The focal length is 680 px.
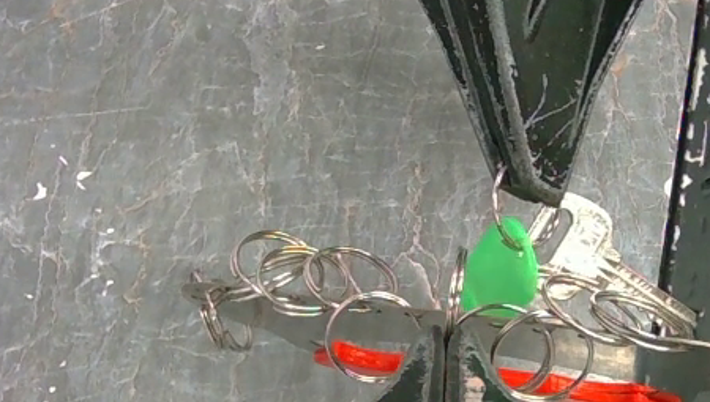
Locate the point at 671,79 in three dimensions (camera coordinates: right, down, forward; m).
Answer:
(0.190, -0.074, 0.394)

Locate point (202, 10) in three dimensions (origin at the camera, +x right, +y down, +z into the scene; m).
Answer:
(-0.095, -0.122, 0.468)

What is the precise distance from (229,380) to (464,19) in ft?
0.847

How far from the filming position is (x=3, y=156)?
436 mm

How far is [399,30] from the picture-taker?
43.8cm

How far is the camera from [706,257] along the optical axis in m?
0.340

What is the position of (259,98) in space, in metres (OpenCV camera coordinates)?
(-0.055, -0.061, 0.429)

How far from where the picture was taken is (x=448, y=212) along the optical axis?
1.233ft

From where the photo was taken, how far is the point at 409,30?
1.435 ft

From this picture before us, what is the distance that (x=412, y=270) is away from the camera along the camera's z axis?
1.194 ft

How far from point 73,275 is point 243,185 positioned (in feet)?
0.337

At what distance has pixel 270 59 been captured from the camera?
442 mm

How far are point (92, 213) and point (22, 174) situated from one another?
0.053 meters

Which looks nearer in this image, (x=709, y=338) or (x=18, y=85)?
(x=709, y=338)

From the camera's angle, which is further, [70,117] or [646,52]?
[70,117]

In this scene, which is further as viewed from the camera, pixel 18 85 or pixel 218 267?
pixel 18 85

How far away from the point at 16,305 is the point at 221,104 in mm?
157

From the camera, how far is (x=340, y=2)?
1.496 ft

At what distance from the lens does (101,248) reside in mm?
398

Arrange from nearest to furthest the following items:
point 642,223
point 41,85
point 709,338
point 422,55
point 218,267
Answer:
point 709,338 < point 642,223 < point 218,267 < point 422,55 < point 41,85

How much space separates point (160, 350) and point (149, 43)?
20.3 centimetres

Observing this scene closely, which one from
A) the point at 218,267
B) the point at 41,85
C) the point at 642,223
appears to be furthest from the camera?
the point at 41,85

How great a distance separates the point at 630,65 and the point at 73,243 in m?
0.339
